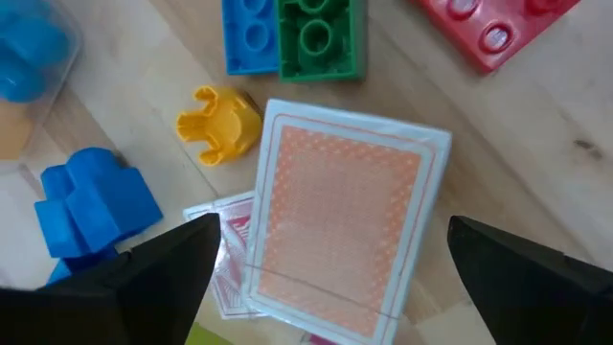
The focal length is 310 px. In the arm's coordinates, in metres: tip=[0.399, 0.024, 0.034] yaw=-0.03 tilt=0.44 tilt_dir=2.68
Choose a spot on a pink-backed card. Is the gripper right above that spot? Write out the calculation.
Pink-backed card: at (334, 211)
Spot straight below the gripper: (342, 220)
Offset right in the image ~ -0.003 m
Offset up in the image ~ 0.004 m
Image right, in the arm's axes = (cos(yaw), sin(yaw)) = (cos(-0.03), sin(-0.03)) = (1.000, -0.030)
Image up, in the arm's axes = (-sin(yaw), cos(yaw)) = (0.030, 1.000)
Move = offset right * image right + offset up * image up = -0.003 * (1.000, -0.030) + 0.004 * (0.030, 1.000) = (-0.003, 0.004) m
New position = tip + move = (0.399, 0.024) + (-0.003, 0.004) = (0.396, 0.028) m
Distance to move = sqrt((-0.003)**2 + 0.004**2) = 0.005 m
Lined up (within 0.02 m)? 0.005 < 0.02, so yes
